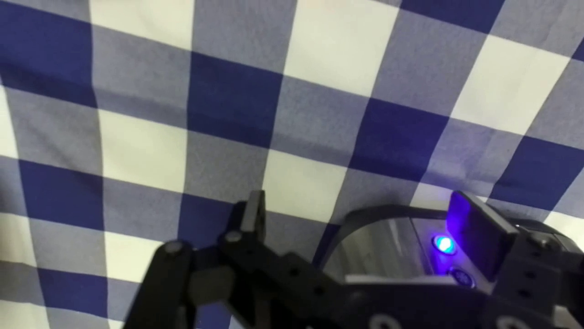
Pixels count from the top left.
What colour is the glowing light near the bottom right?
Blue, with a whitish centre
Is pixel (257, 191) nearer to the point the photo was taken from than pixel (527, 294)? Reply YES or NO.
NO
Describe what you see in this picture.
A navy and white checked cloth fills most of the view. Black mechanical parts run along the bottom edge, and near the bottom right is a rounded silver and black part with a glowing blue light.
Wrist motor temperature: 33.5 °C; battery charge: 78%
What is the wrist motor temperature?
33.5 °C
At what distance from the camera does the blue light at (444, 244) appear? (in cm) Round it.
About 16 cm
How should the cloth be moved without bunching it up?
Pinch it gently near an edge and lift it slowly so it stays flat and doesn't snag.
